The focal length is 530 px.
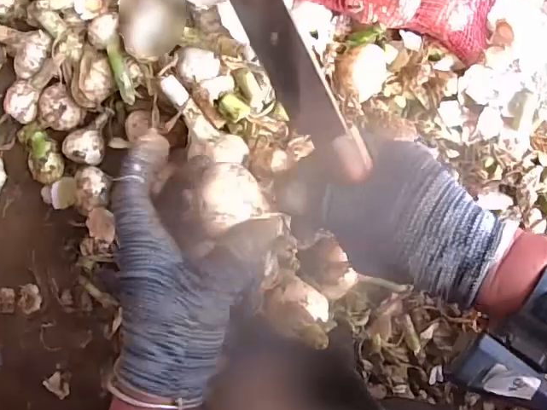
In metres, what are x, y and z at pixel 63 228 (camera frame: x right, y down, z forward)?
(-0.235, 0.019, 0.557)

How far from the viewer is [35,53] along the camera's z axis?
497mm

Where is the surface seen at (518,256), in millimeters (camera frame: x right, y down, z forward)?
(130, 25, 258)

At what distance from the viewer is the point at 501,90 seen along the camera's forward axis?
1.658 feet

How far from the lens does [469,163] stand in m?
0.525

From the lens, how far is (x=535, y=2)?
46.7 centimetres

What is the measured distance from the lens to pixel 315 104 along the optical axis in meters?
0.282

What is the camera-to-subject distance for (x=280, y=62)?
28.5 centimetres

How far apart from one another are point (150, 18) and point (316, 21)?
16.3 cm

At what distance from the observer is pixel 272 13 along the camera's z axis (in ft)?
0.869

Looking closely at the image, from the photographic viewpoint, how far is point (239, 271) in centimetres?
29.0

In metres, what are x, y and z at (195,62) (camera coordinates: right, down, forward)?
(-0.070, -0.126, 0.450)

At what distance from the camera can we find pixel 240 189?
11.78 inches
